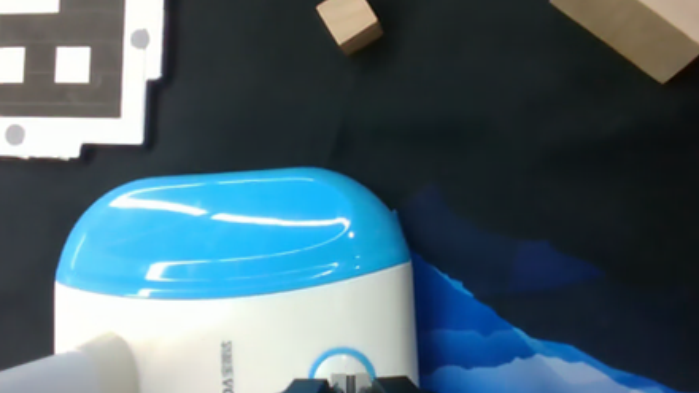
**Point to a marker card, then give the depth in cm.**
x=2, y=19, 35.3 cm

